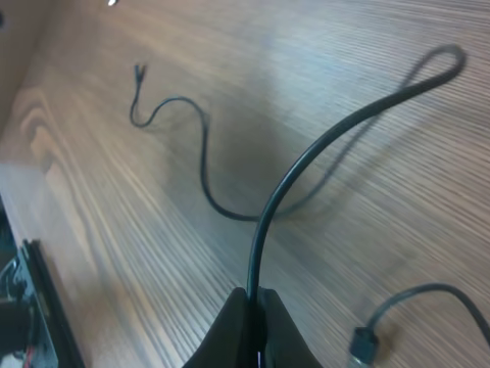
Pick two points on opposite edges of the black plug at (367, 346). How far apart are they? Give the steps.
Physical span ≈ 1.6 cm
Edge pixels: (351, 341), (378, 350)
Apparent span = √((378 − 351)² + (350 − 341)²) = 28 px
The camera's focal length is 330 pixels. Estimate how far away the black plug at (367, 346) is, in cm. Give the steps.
Depth = focal length × physical span ÷ apparent span = 330 × 1.6 ÷ 28 = 18.9 cm
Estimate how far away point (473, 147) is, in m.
0.185
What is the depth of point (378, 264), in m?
0.204
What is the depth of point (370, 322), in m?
0.201
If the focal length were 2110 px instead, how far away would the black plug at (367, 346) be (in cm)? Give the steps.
Depth = focal length × physical span ÷ apparent span = 2110 × 1.6 ÷ 28 = 120.6 cm
